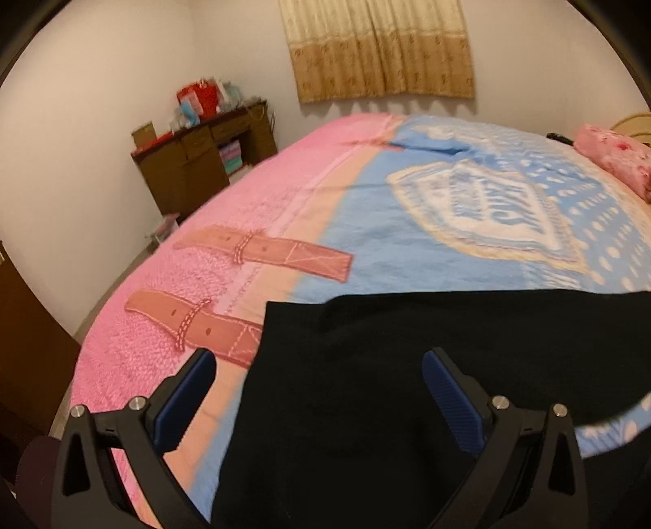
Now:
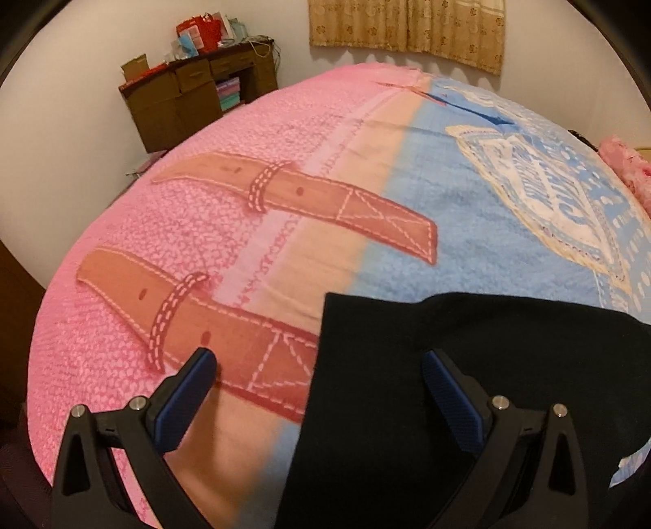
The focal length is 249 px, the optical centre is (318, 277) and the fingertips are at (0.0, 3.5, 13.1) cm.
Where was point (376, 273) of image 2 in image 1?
[304, 291]
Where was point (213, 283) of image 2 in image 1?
[213, 304]
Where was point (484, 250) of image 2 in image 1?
[389, 267]
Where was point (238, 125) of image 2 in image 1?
[229, 204]
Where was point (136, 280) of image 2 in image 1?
[169, 305]
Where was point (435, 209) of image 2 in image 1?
[354, 246]
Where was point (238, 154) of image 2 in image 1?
[228, 227]
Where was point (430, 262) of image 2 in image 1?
[342, 281]
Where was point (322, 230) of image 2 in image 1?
[275, 270]
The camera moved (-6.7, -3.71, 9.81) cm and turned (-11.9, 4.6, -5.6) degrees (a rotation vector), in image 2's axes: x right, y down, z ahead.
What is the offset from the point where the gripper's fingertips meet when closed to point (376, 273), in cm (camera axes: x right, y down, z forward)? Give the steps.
Match in image 1: (304, 291)
Lens distortion: small
Corrected for the turn = (304, 291) rotated by (11.9, -4.6, 5.6) degrees = (285, 236)
Shift in x = 285 - 376 = -91 px
Pixels from centre = 285 - 318 = -33 px
Depth = (focal length * move right - pixels from centre * move ahead) / shift = (249 * (-6.7) - (-33) * 9.81) / (-91) = (-1668.3 - (-323.73)) / (-91) = -1344.57 / (-91) = 14.8 cm
Right of the camera = (x - centre x) * depth / focal length = (376 - 318) * 14.8 / 249 = 3.4 cm
Down from the camera = (y - centre y) * depth / focal length = (273 - 277) * 14.8 / 249 = -0.2 cm
From the fingertips = (right, down, depth) - fingertips = (3.4, -0.2, 14.8) - (0.0, 3.5, 13.1) = (3.4, -3.7, 1.7) cm
Between the fingers? no
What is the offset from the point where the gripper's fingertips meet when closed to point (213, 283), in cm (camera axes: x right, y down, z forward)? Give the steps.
Match in image 1: (213, 304)
Lens distortion: small
Corrected for the turn = (213, 304) rotated by (11.9, -4.6, 5.6) degrees = (188, 240)
Shift in y = 240 - 283 = -43 px
Pixels from centre = 240 - 277 = -37 px
Depth = (focal length * move down - pixels from centre * move ahead) / shift = (249 * (-3.71) - (-37) * 9.81) / (-43) = (-923.79 - (-362.97)) / (-43) = -560.82 / (-43) = 13.0 cm
Right of the camera ≈ -5.8 cm
Down from the camera ≈ 0.3 cm
From the fingertips = (right, down, depth) - fingertips = (-5.8, 0.3, 13.0) - (0.0, 3.5, 13.1) = (-5.8, -3.2, -0.1) cm
Between the fingers? no
